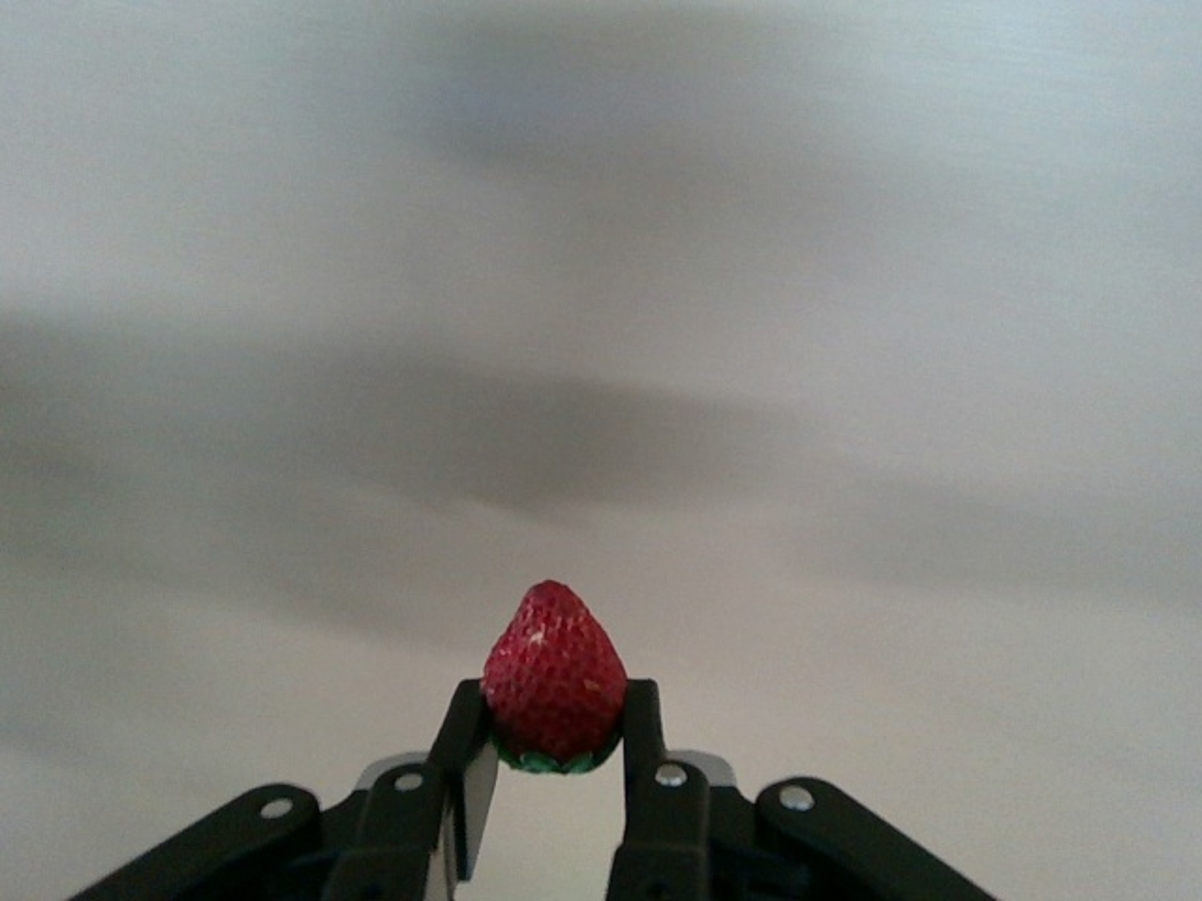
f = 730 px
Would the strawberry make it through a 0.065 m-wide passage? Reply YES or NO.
YES
